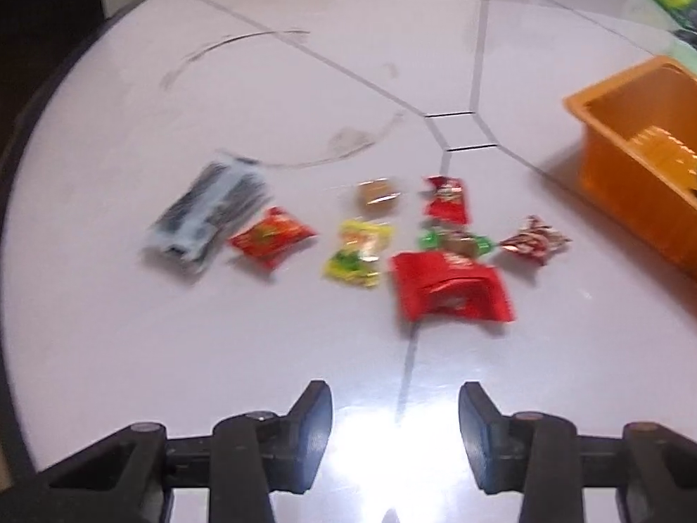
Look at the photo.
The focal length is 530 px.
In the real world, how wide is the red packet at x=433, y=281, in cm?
My estimate is 3 centimetres.
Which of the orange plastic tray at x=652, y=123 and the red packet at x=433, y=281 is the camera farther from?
The orange plastic tray, by depth.
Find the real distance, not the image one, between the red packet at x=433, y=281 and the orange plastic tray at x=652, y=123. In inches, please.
Looks like 13 inches.
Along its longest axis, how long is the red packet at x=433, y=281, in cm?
It comes to about 6 centimetres.
